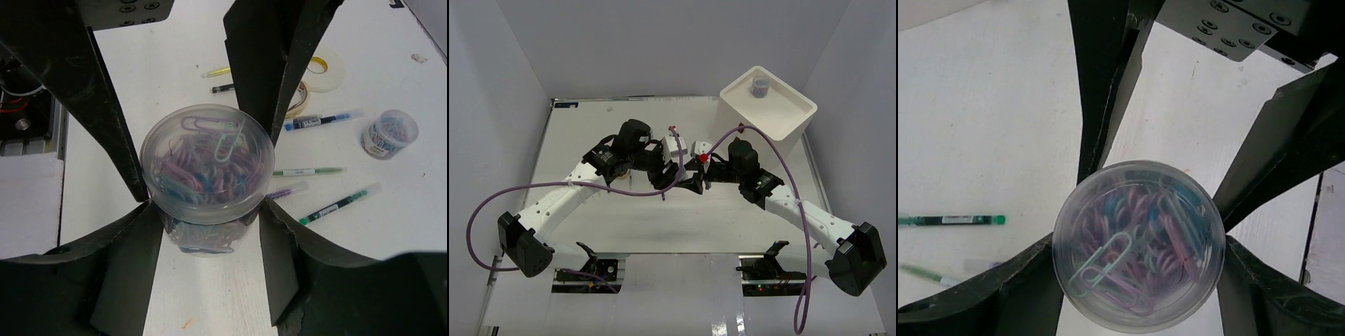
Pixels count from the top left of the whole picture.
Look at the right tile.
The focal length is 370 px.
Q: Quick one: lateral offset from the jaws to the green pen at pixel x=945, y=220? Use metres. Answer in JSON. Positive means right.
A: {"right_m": -0.204}
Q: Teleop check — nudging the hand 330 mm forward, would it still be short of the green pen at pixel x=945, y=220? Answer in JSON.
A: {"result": false}
